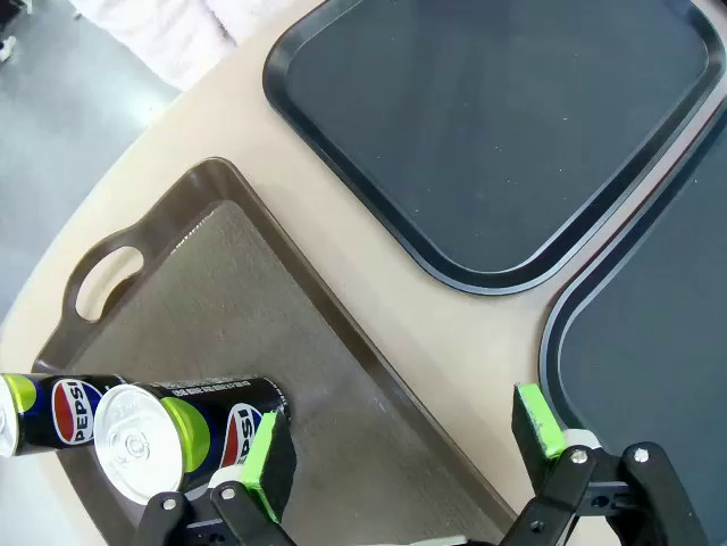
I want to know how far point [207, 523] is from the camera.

approximately 3.1 inches

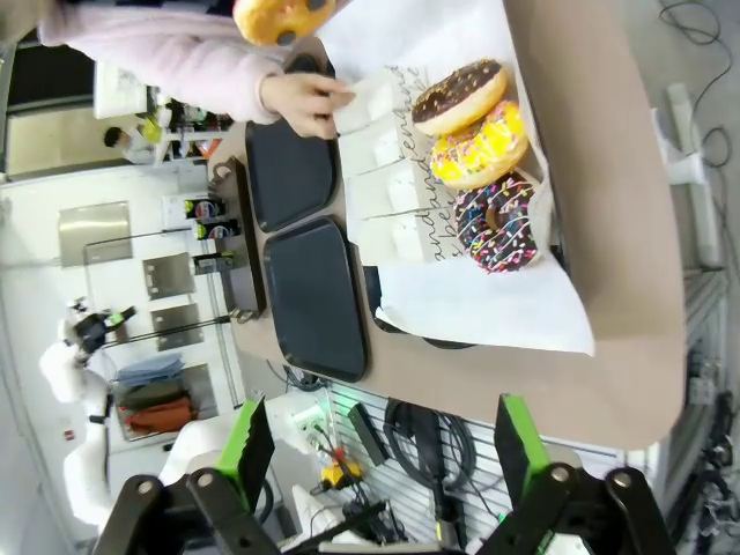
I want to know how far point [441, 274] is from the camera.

approximately 17.0 inches

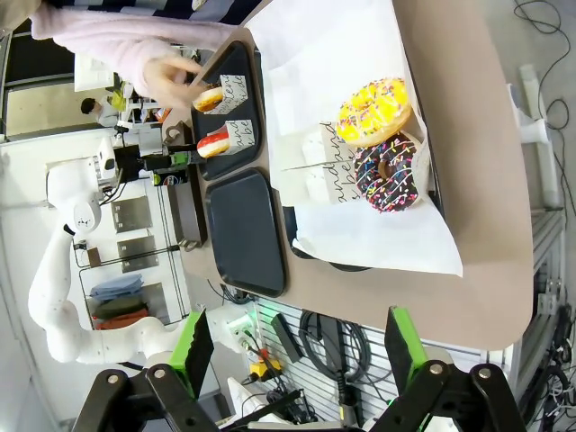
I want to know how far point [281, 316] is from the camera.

approximately 33.2 inches

